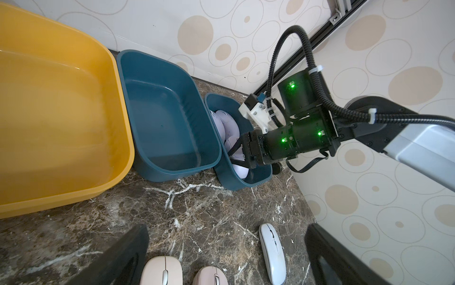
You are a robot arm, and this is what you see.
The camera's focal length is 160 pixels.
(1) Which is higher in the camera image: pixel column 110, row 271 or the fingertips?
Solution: the fingertips
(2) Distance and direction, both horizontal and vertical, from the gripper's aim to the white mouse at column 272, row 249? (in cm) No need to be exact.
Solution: 10 right; 26 down
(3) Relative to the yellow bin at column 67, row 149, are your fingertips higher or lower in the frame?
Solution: lower
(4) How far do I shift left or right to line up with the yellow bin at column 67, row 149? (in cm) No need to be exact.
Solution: 22 left
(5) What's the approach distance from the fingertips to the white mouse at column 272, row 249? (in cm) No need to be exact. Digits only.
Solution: 15
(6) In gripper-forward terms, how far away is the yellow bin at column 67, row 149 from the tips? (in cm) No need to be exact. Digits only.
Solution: 13
